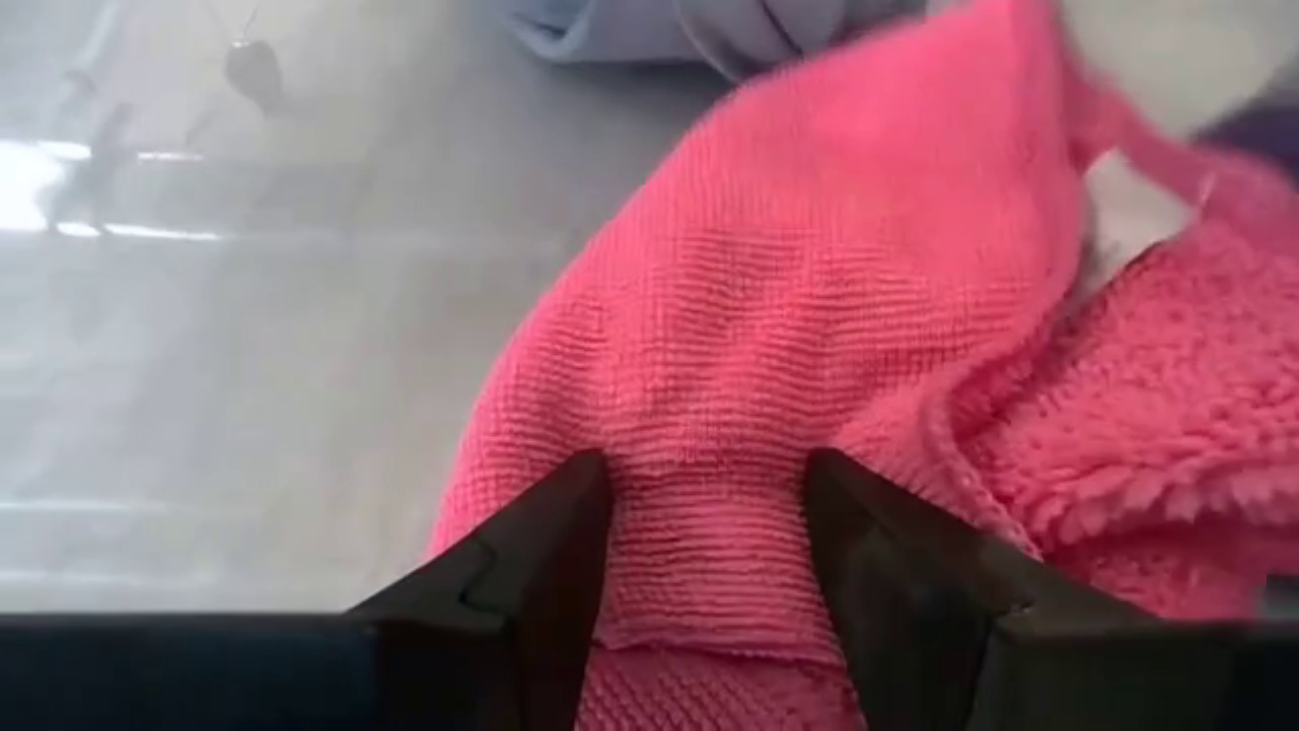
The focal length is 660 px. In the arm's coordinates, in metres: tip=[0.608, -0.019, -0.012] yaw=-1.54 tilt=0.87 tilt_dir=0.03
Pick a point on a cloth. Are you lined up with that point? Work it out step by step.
Cloth: pixel (701, 559)
Where the gripper would land if it went straight down: (714, 485)
Error right in the picture ~ -0.003 m
Error up in the picture ~ -0.014 m
Picture right, in the arm's axes = (cos(yaw), sin(yaw)) = (cos(-1.54), sin(-1.54)) = (0.031, -1.000)
Picture up, in the arm's axes = (-sin(yaw), cos(yaw)) = (1.000, 0.031)
Move = error right * picture right + error up * picture up = -0.003 * (0.031, -1.000) + (-0.014) * (1.000, 0.031) = (-0.014, 0.003) m
New position = tip + move = (0.608, -0.019) + (-0.014, 0.003) = (0.594, -0.016) m
Length of the move = sqrt((-0.014)**2 + 0.003**2) = 0.014 m
Lined up (within 0.02 m)? 0.014 < 0.02, so yes
